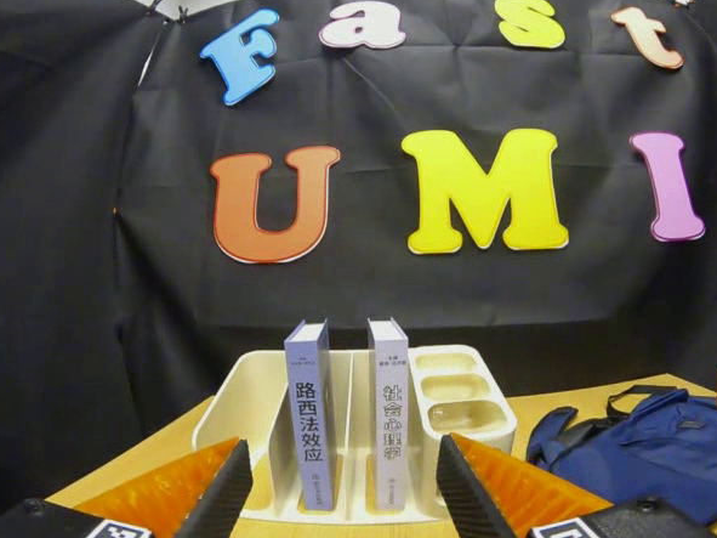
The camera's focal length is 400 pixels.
Question: Please report the distance between the lens and the white bookshelf near x=259, y=409.
A. 309 millimeters
B. 532 millimeters
Answer: B

Question: The point at x=62, y=145 and the point at x=228, y=58: how much farther off is the second one?
A. 127 millimeters
B. 848 millimeters
C. 450 millimeters
D. 239 millimeters
Answer: D

Question: How far off is the point at x=282, y=17 from whoever took this picture?
A. 3714 millimeters
B. 1882 millimeters
C. 954 millimeters
D. 7330 millimeters
Answer: C

